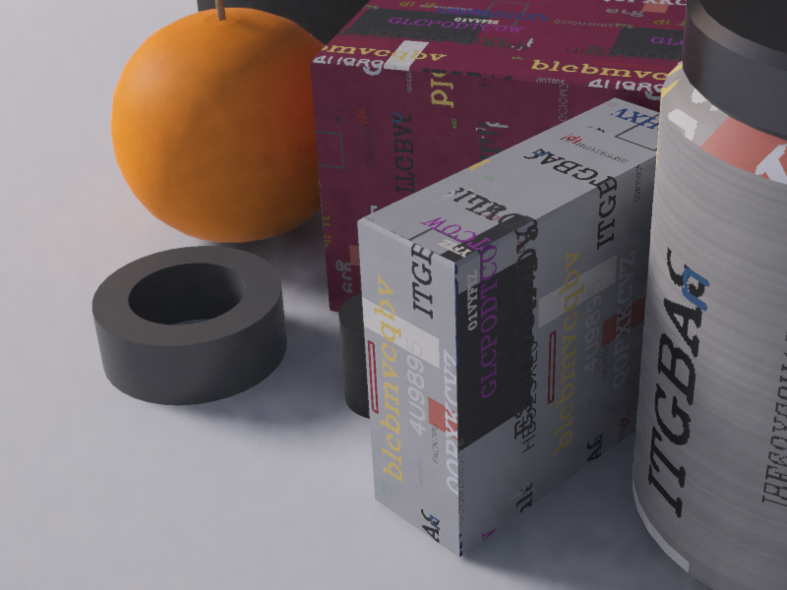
### Estimate the distance from the camera to the box near x=509, y=323. (Unit: mm) Answer in a sentence.
The distance from the camera to the box near x=509, y=323 is 265 mm.

### Checking: how far is pixel x=435, y=177 from my camera right now (mm)? Answer in a sentence.
The photo places pixel x=435, y=177 at a depth of 339 mm.

### Figure out whether pixel x=449, y=182 or pixel x=84, y=264 is nearer the camera. Answer in a sentence.
In this photo, of pixel x=84, y=264 and pixel x=449, y=182, the one closer to the camera is pixel x=449, y=182.

### Is pixel x=755, y=36 farther from the camera than pixel x=536, y=501, or is it the other way around? Answer in a sentence.
As for pixel x=755, y=36 and pixel x=536, y=501, the farther away is pixel x=536, y=501.

### Give me the direct distance from the box near x=509, y=323 to pixel x=603, y=61. (Unit: mm) Answer in a sentence.
A string stretched from the box near x=509, y=323 to pixel x=603, y=61 would measure 92 mm.

### How far does pixel x=755, y=36 sit from pixel x=420, y=499 (mm)? Answer in a sentence.
The real-world distance between pixel x=420, y=499 and pixel x=755, y=36 is approximately 127 mm.

### distance from camera to pixel x=603, y=61 (mm)? Answer in a sentence.
Pixel x=603, y=61 appears at a camera distance of 323 mm.

